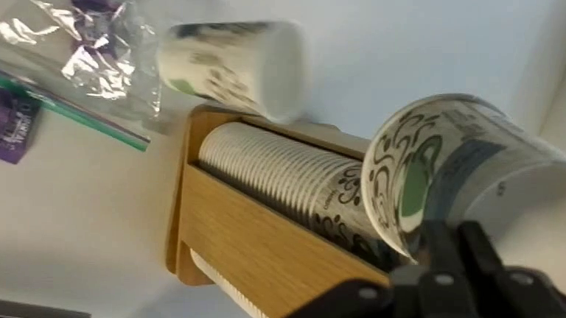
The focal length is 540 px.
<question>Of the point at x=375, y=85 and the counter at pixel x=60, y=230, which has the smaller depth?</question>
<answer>The counter at pixel x=60, y=230</answer>
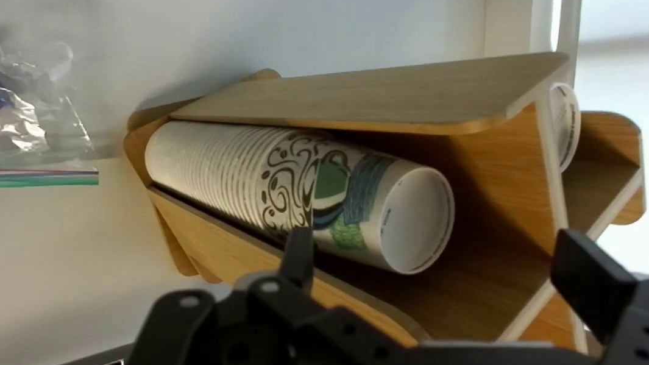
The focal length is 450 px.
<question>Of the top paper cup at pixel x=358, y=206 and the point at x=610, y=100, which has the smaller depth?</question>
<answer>The top paper cup at pixel x=358, y=206</answer>
